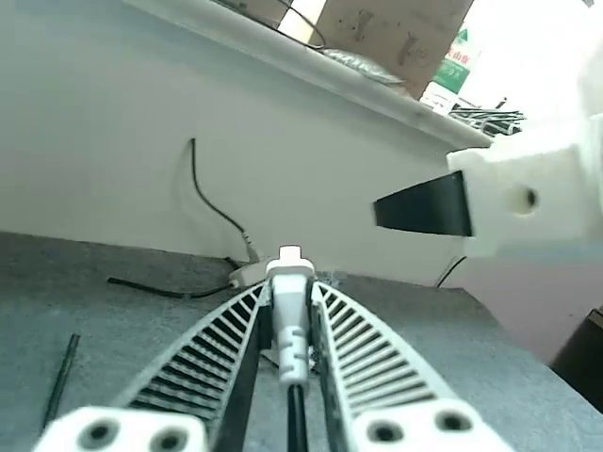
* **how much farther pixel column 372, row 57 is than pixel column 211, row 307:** 0.075 metres.
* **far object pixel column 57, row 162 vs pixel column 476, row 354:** Pixel column 476, row 354.
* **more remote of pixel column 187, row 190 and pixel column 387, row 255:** Pixel column 387, row 255.
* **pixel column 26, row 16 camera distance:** 0.335 metres.
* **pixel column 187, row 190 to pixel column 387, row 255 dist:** 0.337 metres.
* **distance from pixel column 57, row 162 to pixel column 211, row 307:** 0.200 metres.
